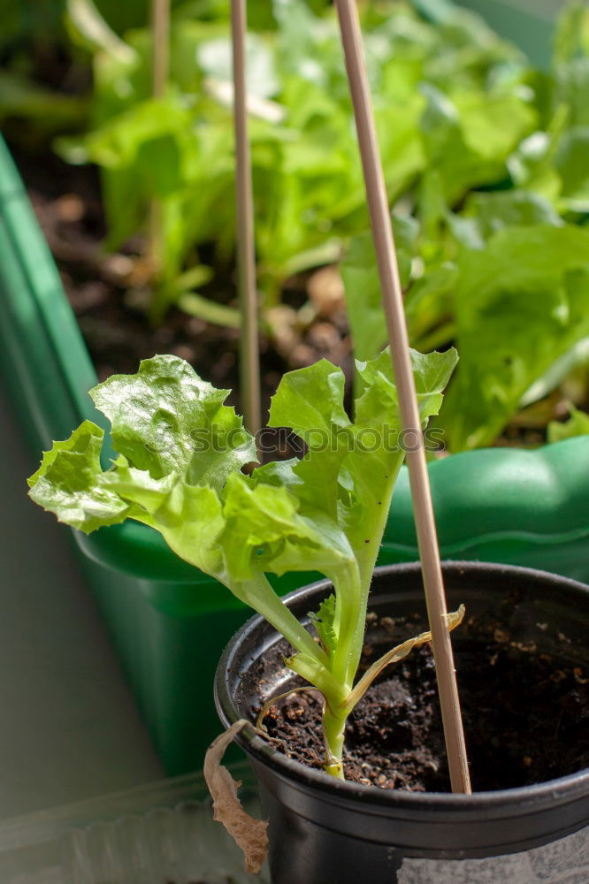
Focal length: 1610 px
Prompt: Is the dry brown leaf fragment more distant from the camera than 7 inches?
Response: Yes.

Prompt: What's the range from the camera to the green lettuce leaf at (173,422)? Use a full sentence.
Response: The depth of the green lettuce leaf at (173,422) is 17.6 inches.

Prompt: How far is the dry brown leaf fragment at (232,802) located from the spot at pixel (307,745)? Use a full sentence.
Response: The Euclidean distance from the dry brown leaf fragment at (232,802) to the spot at pixel (307,745) measures 1.7 inches.

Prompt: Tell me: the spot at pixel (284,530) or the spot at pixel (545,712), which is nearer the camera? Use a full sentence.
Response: Looking at the spot at pixel (284,530) and the spot at pixel (545,712), the camera sits closer to the spot at pixel (284,530).

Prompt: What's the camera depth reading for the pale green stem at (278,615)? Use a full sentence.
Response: Relative to the camera, the pale green stem at (278,615) sits at a depth of 17.1 inches.

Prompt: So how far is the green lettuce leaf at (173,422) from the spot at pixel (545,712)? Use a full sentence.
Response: Going straight from the green lettuce leaf at (173,422) to the spot at pixel (545,712) covers 5.6 inches.

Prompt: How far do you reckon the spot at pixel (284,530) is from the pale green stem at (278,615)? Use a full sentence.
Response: Measured point to point, the spot at pixel (284,530) and the pale green stem at (278,615) are 1.3 inches apart.

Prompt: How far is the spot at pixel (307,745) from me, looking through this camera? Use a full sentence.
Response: The range from the camera to the spot at pixel (307,745) is 18.2 inches.

